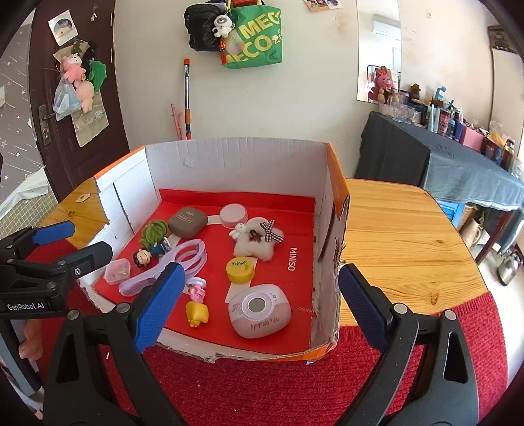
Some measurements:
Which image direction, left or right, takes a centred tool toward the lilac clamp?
left

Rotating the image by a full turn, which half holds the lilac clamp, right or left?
left

